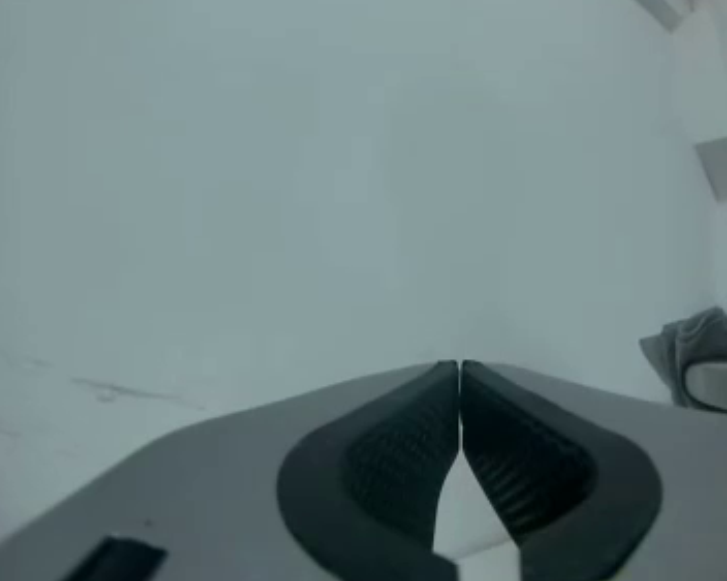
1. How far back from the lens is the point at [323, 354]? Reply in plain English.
Roughly 37.9 cm.
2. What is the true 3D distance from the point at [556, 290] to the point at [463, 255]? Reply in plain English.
About 18.6 cm, straight-line.
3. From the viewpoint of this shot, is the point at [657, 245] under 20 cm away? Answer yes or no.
No
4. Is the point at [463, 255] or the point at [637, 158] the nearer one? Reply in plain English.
The point at [463, 255] is the nearer one.
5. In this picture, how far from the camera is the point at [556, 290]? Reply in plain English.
Maybe 44.7 cm.
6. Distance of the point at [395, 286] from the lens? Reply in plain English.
Around 39.1 cm.
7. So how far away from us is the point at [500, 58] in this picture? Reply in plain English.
Close to 38.7 cm.
